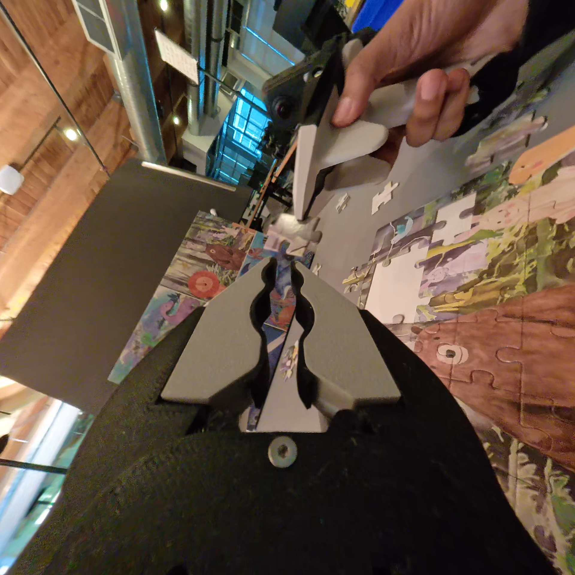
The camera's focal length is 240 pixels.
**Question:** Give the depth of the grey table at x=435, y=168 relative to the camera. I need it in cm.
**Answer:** 23 cm

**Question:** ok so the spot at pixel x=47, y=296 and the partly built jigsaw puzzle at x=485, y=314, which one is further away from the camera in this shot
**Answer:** the spot at pixel x=47, y=296

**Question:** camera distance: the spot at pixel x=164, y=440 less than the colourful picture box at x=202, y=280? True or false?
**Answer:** true

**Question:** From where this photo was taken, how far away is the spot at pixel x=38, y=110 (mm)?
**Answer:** 2558 mm

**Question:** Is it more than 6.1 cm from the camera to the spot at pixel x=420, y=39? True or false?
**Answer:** true

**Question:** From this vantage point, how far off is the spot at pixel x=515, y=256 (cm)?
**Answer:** 14 cm

